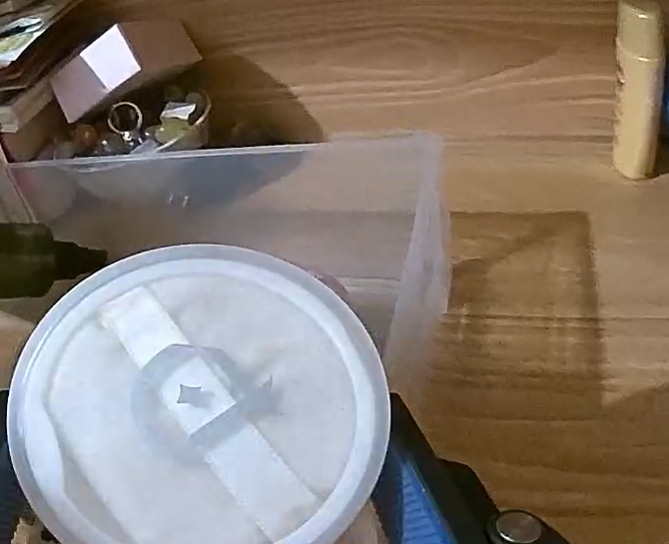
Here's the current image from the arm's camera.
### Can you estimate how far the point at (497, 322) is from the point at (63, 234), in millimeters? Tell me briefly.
As the crow flies, the point at (63, 234) to the point at (497, 322) is 255 mm.

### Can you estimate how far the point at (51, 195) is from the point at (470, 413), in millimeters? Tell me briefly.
As the crow flies, the point at (470, 413) to the point at (51, 195) is 256 mm.

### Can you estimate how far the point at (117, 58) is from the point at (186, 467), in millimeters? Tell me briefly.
As the crow flies, the point at (186, 467) to the point at (117, 58) is 305 mm.

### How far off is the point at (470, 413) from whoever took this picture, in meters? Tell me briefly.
The camera sees the point at (470, 413) at a depth of 0.242 m.

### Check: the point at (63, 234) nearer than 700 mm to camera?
Yes

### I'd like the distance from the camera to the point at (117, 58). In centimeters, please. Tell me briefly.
The depth of the point at (117, 58) is 33.1 cm.

